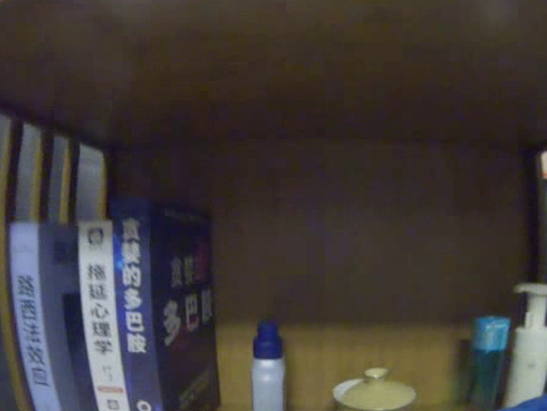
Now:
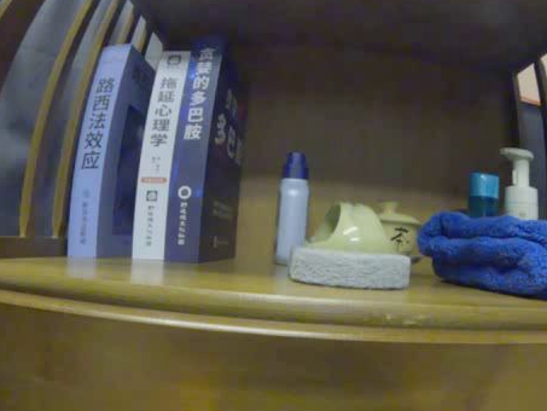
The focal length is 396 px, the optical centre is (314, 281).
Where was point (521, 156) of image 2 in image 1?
[537, 293]
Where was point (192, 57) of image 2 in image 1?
[115, 233]
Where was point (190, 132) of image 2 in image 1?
[133, 343]
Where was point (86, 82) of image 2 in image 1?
[3, 275]
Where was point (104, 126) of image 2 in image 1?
[40, 337]
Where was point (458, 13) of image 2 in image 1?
[470, 100]
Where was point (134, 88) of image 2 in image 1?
[61, 273]
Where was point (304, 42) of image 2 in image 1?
[272, 136]
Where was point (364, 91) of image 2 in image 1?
[350, 200]
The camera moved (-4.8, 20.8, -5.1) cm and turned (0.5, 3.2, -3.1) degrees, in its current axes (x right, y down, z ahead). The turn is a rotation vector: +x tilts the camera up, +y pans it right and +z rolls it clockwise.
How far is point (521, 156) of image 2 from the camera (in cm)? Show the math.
In image 1: (537, 293)
Lens distortion: too large to triangulate
Depth by eye ≈ 42.5 cm
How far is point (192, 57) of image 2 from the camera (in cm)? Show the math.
In image 1: (115, 233)
Lens distortion: too large to triangulate
Depth by eye ≈ 32.7 cm
